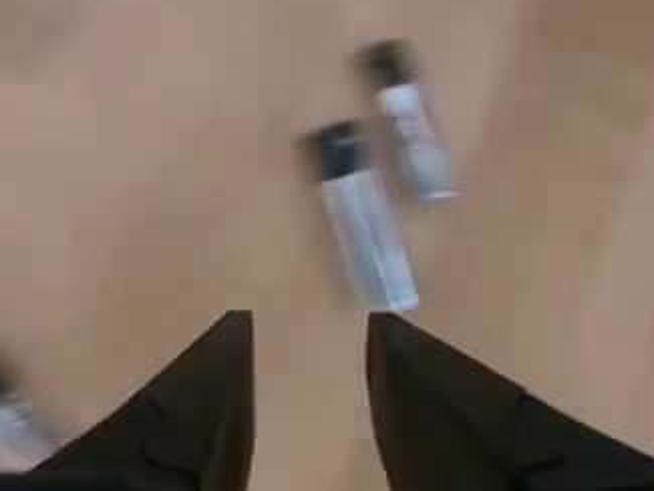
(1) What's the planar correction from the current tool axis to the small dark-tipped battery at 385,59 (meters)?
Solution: It's 0.021 meters right and 0.039 meters up.
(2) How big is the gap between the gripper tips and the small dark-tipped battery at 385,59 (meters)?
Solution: 0.086 meters away.
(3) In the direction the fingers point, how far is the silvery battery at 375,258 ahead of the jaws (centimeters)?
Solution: 5.1 centimeters forward.
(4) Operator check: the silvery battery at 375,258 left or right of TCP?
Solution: Easy: right.
